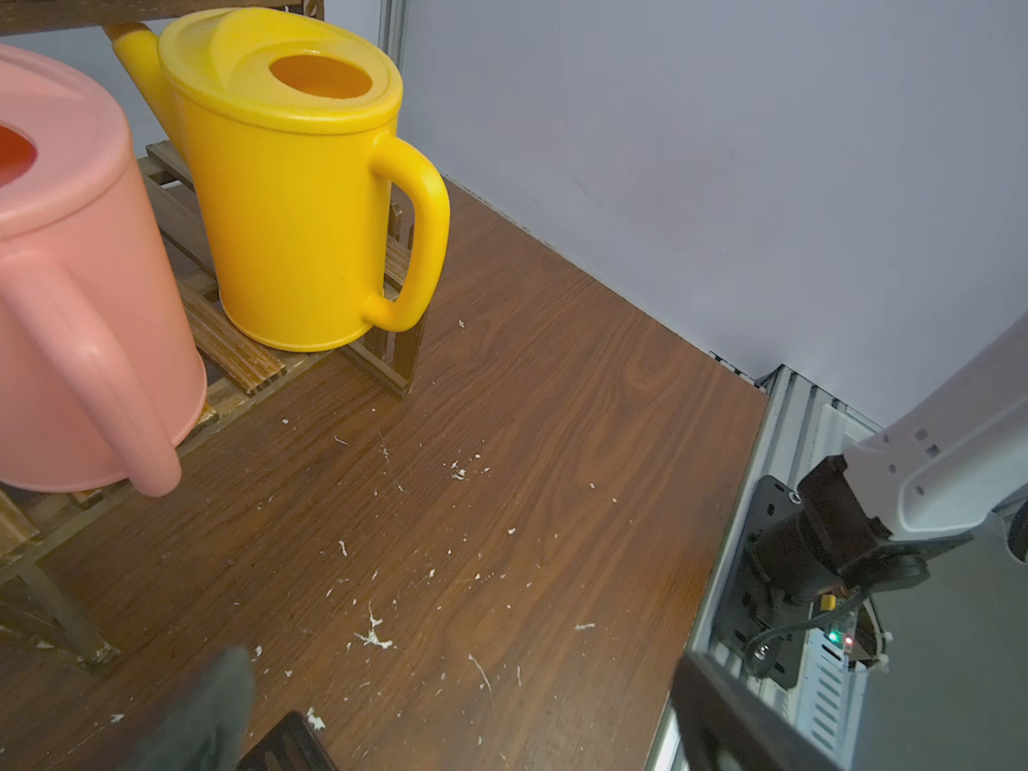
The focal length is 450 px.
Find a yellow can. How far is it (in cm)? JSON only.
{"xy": [271, 94], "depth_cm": 17.8}
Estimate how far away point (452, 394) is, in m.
0.497
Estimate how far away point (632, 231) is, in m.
0.636
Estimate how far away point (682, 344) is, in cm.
65.1
